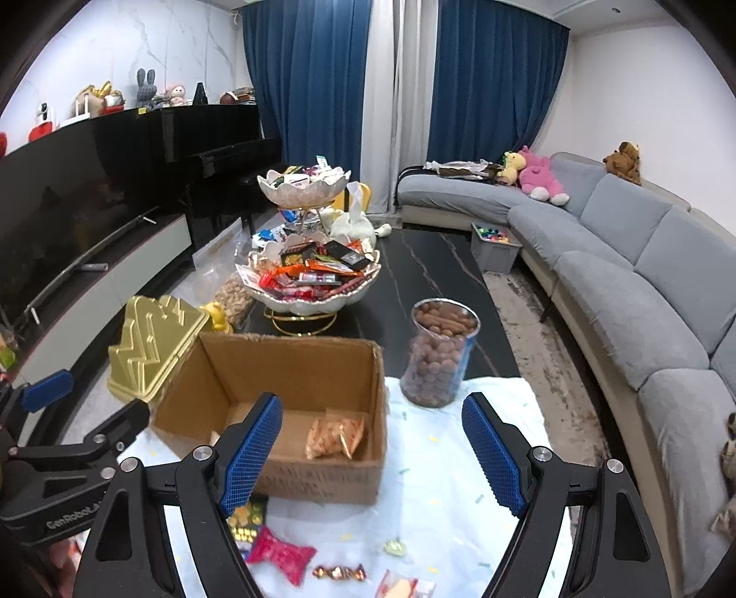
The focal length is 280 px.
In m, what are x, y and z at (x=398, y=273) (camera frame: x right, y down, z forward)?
(0.070, -0.114, 0.751)

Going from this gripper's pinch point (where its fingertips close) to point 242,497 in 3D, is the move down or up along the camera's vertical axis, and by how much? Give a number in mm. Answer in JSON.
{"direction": "down", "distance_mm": 22}

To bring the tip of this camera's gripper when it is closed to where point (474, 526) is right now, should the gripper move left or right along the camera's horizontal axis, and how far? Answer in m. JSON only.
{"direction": "right", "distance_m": 0.127}

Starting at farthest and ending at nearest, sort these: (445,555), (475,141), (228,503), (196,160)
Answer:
1. (475,141)
2. (196,160)
3. (445,555)
4. (228,503)

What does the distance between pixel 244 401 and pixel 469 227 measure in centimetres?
175.4

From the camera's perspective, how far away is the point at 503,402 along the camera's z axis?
0.419m

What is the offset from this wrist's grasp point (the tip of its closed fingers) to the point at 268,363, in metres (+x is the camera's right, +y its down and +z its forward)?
(-0.132, 0.023, 0.211)

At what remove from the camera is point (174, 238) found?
4.256 feet

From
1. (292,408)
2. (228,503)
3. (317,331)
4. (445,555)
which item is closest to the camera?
(228,503)

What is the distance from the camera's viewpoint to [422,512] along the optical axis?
29.1 cm

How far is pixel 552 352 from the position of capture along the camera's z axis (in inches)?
42.83

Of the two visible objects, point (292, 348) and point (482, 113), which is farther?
point (482, 113)

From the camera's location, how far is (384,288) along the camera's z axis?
2.274ft

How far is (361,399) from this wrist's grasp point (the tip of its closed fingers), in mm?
262

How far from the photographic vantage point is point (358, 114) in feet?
6.400

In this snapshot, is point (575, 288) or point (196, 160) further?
point (196, 160)

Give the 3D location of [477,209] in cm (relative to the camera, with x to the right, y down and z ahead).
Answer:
(68.5, -70.0, 166.3)

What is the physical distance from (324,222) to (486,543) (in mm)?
907

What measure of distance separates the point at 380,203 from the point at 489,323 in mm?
2092

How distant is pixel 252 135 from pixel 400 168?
145.2cm

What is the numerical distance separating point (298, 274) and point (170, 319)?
245 millimetres

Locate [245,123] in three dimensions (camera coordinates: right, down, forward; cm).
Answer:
(-113.5, -172.4, 191.8)

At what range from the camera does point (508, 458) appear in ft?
0.243

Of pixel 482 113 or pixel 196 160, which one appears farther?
pixel 482 113

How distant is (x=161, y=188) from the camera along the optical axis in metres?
1.304

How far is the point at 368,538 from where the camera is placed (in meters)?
0.263

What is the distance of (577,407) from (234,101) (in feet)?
10.105
